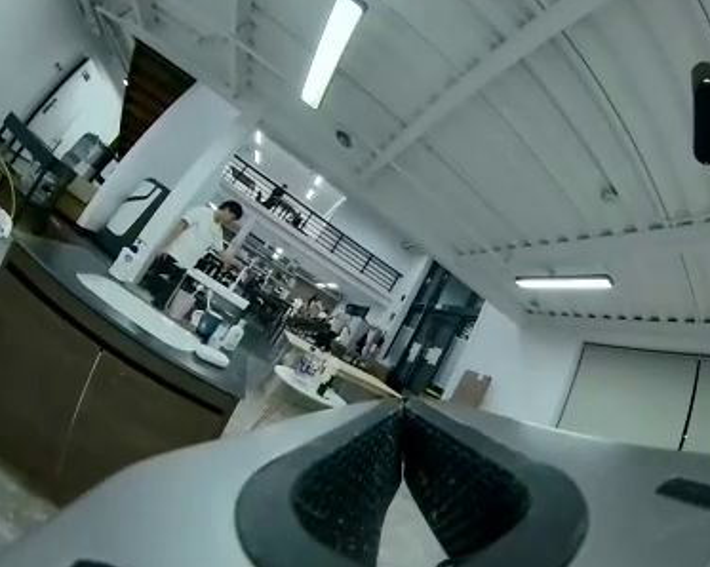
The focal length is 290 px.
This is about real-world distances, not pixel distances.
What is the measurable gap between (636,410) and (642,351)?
0.80m

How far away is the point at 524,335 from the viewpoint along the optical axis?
428.9cm

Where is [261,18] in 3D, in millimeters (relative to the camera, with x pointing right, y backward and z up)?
(-912, -1919, 2295)

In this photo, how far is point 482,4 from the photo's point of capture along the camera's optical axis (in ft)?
3.44

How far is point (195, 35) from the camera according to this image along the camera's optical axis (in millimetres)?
2474

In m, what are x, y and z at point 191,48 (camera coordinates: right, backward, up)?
(-2.150, -2.731, 2.831)

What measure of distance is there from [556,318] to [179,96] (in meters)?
6.58

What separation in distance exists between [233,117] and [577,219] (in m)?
4.02

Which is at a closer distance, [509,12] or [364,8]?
[509,12]

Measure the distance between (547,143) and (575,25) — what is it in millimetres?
869

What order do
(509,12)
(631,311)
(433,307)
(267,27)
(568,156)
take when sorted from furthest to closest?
(433,307), (631,311), (267,27), (568,156), (509,12)

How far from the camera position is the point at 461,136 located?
2039 mm

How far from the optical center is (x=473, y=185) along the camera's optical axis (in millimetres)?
2508

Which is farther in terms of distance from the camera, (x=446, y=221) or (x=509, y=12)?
(x=446, y=221)

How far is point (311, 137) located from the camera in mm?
3244

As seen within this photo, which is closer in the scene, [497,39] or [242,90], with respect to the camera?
[497,39]

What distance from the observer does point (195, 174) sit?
9.267 ft

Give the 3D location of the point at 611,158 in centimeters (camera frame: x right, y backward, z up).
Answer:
(170.1, -135.6, 82.1)

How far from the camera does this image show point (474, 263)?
12.876 feet

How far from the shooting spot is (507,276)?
3721 millimetres

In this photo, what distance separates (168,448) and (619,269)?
3536 millimetres

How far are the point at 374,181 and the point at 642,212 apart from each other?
285.0 centimetres

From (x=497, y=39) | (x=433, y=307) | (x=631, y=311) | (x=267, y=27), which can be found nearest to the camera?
(x=497, y=39)
